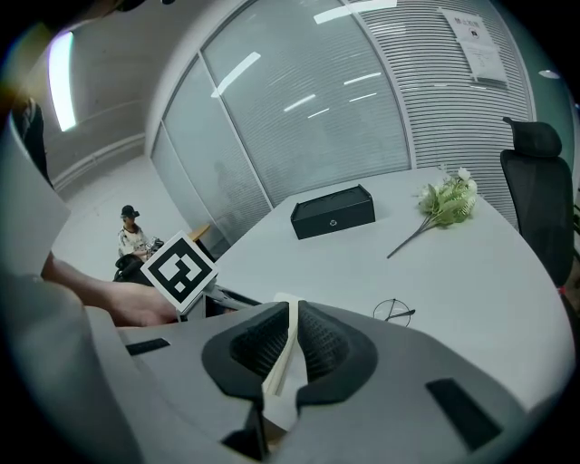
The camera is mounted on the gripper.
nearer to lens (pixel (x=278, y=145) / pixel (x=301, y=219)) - Pixel (x=301, y=219).
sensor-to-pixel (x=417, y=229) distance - 27 cm.
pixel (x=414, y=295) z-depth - 16 cm.
